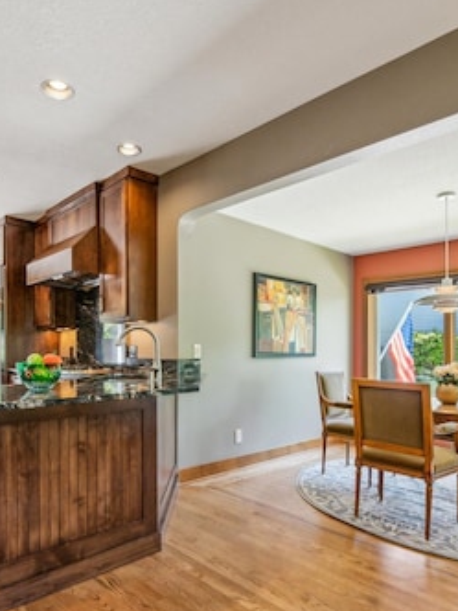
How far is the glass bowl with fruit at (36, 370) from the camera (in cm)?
232.4
